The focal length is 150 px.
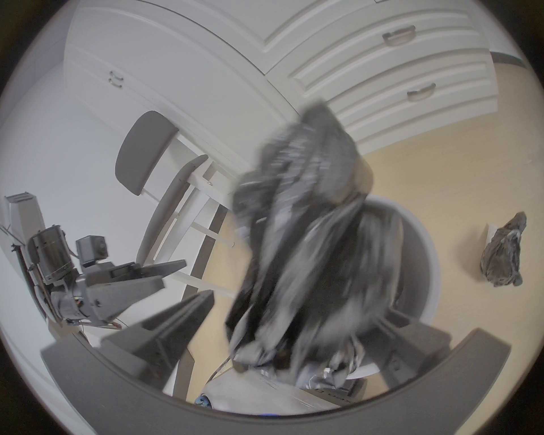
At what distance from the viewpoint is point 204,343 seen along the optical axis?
1.994 feet

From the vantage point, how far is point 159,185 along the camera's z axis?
2.430 feet

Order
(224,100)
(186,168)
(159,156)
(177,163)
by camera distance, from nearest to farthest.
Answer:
(186,168), (224,100), (159,156), (177,163)

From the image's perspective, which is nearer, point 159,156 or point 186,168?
point 186,168

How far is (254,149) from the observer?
606mm

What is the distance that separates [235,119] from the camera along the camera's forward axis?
48.8 cm

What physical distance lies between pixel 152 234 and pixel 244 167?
526mm

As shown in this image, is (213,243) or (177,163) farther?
(213,243)

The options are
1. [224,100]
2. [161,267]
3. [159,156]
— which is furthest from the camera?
[159,156]

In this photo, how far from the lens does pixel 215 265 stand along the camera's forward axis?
3.135ft

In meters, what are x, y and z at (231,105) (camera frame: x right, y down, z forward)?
(-0.144, -0.407, 0.439)

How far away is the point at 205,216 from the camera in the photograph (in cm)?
117.7

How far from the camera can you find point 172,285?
0.85 m

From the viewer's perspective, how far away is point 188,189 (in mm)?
329

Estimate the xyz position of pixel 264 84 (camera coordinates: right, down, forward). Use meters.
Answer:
(-0.022, -0.420, 0.361)

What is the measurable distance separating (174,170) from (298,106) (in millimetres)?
841

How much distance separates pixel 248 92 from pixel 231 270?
0.82 m

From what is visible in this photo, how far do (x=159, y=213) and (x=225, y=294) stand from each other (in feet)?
1.36

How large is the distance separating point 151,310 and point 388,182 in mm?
1401

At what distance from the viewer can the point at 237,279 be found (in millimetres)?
704

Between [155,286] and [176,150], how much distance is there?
0.84 metres

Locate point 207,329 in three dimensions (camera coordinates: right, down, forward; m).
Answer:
(-0.360, 0.622, 0.655)
